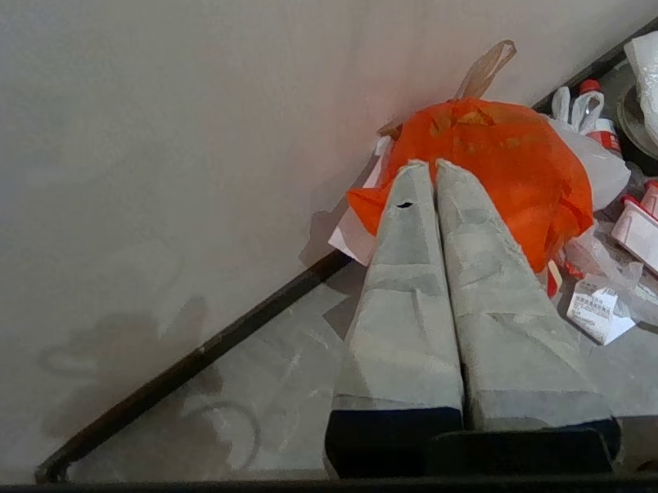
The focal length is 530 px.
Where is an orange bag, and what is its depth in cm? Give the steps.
Position in the image: (495, 138)
Edges: (419, 111), (546, 261)
Size in the image = sqrt((546 - 419)**2 + (261 - 111)**2) = 197 px
True size ~ 20.0 cm
Distance from the camera = focal length * true size / size in the image = 530 * 20.0 / 197 = 53.8 cm
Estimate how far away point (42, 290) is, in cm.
43.1
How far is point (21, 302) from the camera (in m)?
0.426
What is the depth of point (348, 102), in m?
0.515
